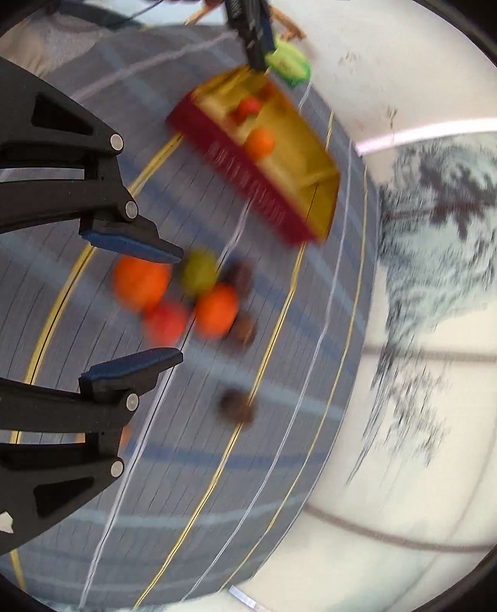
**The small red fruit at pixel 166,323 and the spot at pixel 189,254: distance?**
Close to 2.3 in.

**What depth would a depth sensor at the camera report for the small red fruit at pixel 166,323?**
It's about 6.5 in away.

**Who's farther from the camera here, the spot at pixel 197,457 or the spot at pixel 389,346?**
The spot at pixel 389,346 is deeper.

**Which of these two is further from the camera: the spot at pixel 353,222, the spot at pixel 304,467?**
The spot at pixel 353,222, I'd say.

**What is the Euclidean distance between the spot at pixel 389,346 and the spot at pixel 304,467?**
Roughly 16.1 in.

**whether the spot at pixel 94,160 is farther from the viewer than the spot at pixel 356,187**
no

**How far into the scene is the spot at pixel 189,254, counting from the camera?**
The depth is 7.2 in.

